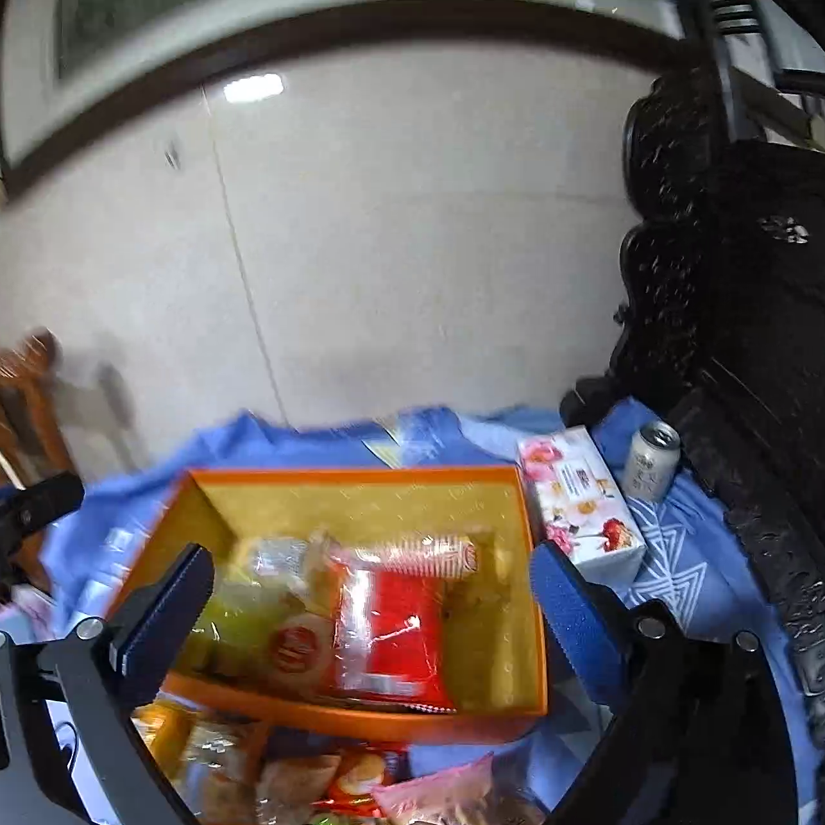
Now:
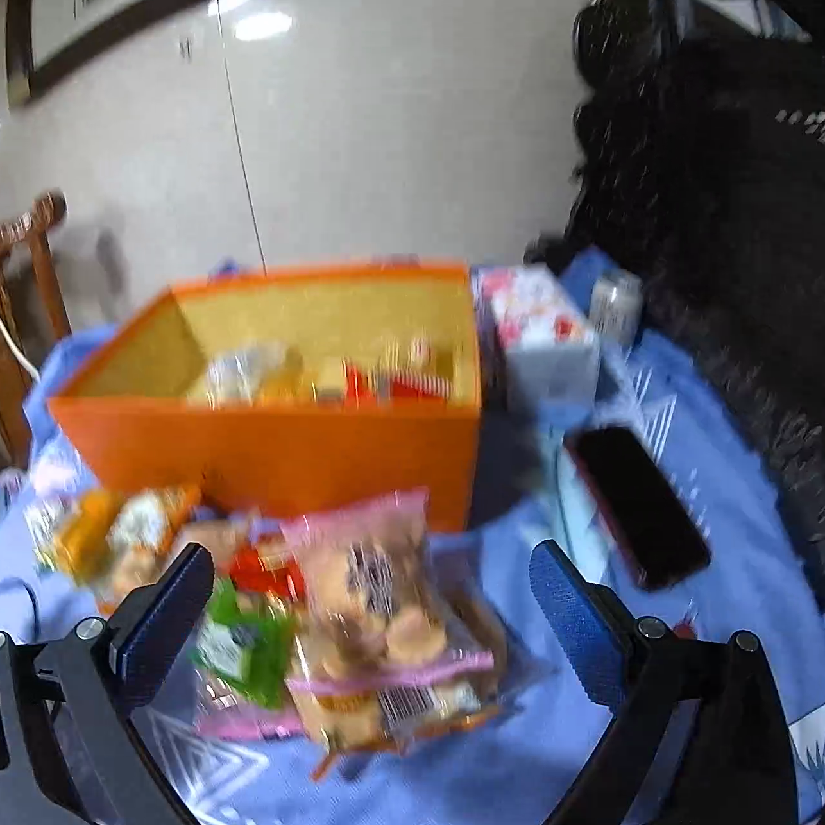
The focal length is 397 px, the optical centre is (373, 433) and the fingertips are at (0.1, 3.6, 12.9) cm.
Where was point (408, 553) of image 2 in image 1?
[480, 807]
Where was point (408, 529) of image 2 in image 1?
[480, 790]
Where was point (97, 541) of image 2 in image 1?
[168, 753]
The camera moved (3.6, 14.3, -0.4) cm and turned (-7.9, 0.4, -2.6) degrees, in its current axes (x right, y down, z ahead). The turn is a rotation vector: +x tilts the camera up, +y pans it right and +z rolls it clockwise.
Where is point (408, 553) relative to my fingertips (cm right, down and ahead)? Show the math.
Same point in image 1: (480, 807)
Lens distortion: too large to triangulate
Estimated depth ≈ 17.3 cm
Right of the camera ≈ 1.6 cm
Down from the camera ≈ 5.4 cm
Offset = (right, down, depth) - fingertips = (1.6, 5.4, 17.3) - (0.1, 3.6, 12.9) = (1.5, 1.8, 4.4) cm
Between the fingers? no
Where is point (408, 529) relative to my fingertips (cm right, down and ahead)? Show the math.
Same point in image 1: (480, 790)
Lens distortion: too large to triangulate
Estimated depth ≈ 18.4 cm
Right of the camera ≈ 1.7 cm
Down from the camera ≈ 4.6 cm
Offset = (right, down, depth) - fingertips = (1.7, 4.6, 18.4) - (0.1, 3.6, 12.9) = (1.6, 1.0, 5.5) cm
Between the fingers? no
